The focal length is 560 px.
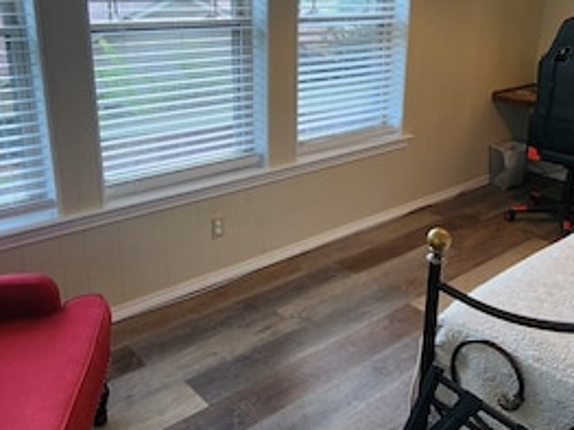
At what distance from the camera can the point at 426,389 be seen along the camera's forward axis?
59.7 inches

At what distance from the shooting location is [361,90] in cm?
352

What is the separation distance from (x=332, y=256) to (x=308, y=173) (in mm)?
517

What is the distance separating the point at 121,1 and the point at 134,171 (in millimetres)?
772

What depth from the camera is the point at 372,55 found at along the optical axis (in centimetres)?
350

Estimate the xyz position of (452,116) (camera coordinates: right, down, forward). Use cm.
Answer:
(124, -75, 412)

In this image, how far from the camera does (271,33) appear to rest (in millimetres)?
2851

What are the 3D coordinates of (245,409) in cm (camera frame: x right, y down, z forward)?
(-15, 72, 220)

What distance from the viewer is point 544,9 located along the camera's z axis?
445cm

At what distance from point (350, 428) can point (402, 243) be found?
166cm

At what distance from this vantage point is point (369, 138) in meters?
3.66

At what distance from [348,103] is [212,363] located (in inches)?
71.6

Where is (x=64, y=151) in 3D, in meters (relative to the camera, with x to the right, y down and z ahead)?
(-0.94, -0.28, 2.38)

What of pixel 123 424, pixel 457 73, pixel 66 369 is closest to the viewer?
pixel 66 369

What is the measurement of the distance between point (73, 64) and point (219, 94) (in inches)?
30.7

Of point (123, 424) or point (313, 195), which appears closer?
point (123, 424)

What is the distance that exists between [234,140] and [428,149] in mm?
1673

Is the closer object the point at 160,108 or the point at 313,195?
the point at 160,108

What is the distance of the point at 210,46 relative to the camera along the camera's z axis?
9.00 ft

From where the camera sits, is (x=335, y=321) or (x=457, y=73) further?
(x=457, y=73)

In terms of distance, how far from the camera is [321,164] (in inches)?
132

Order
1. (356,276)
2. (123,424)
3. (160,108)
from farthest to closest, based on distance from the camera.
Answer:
1. (356,276)
2. (160,108)
3. (123,424)

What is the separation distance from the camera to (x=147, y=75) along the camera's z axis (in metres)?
2.56
